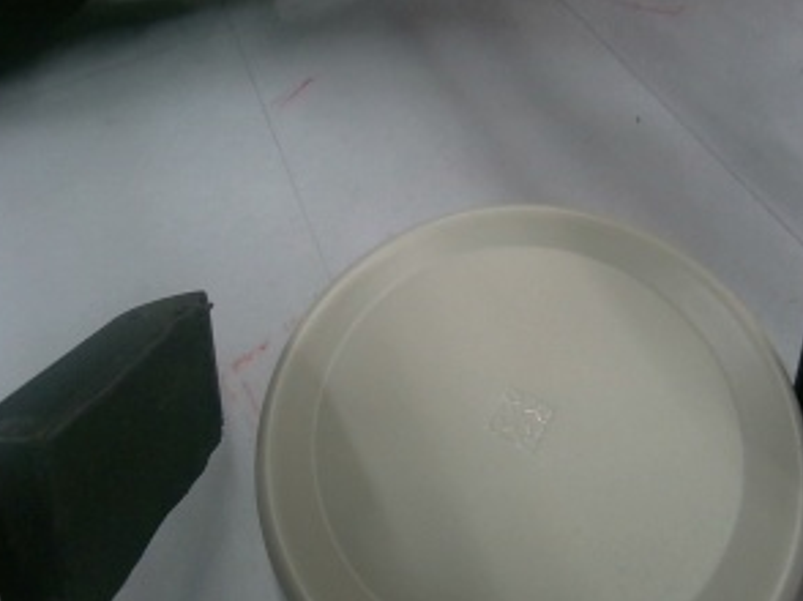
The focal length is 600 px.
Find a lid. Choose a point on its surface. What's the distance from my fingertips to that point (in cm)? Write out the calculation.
Where the fingertips would meet: at (496, 312), depth ≈ 11.2 cm
Lid: at (533, 446), depth ≈ 8.7 cm
Forward = object depth − fingertip depth = 8.7 − 11.2 = -2.5 cm
Right of the fingertips ≈ 0.4 cm
Down from the fingertips ≈ 1.8 cm
Total distance = √(forward² + right² + down²) = √((-2.5)² + 0.4² + 1.8²) = 3.1 cm
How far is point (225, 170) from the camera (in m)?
0.149
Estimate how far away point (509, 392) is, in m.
0.092
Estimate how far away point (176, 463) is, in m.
0.076
